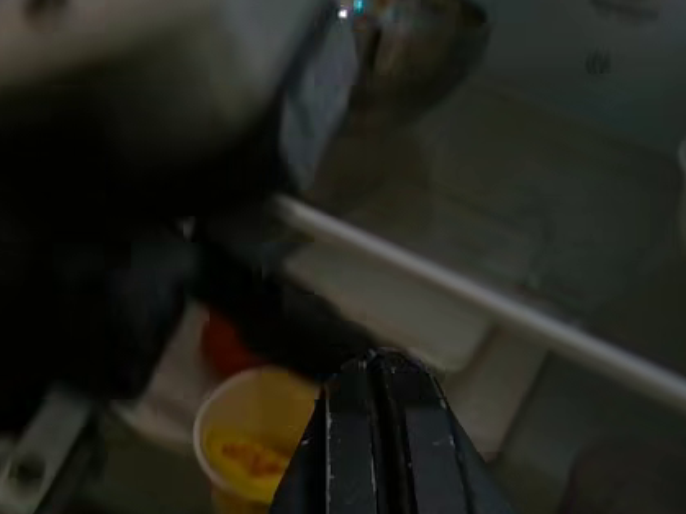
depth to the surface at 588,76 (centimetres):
46.2
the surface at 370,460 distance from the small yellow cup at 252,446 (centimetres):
30.5
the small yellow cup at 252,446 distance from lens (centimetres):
36.7
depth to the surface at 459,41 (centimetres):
35.2
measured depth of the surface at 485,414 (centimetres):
42.4
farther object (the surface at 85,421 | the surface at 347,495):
surface at 85,421
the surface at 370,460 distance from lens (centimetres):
7.9
